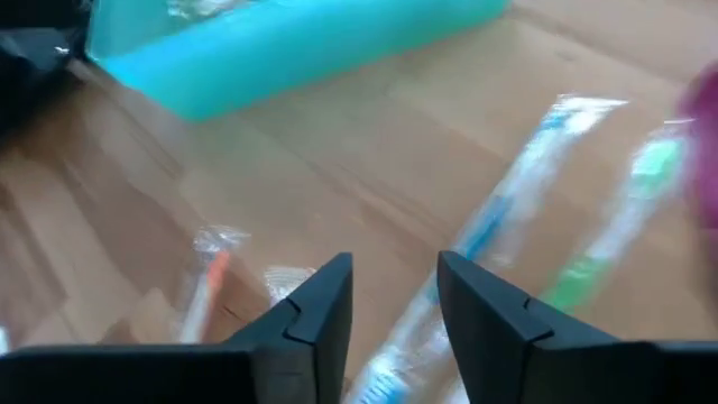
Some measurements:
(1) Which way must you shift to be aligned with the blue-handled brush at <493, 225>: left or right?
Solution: It's right for the blue-handled brush at <493, 225>.
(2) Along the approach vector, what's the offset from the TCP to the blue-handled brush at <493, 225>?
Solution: Estimated 7.0 cm.
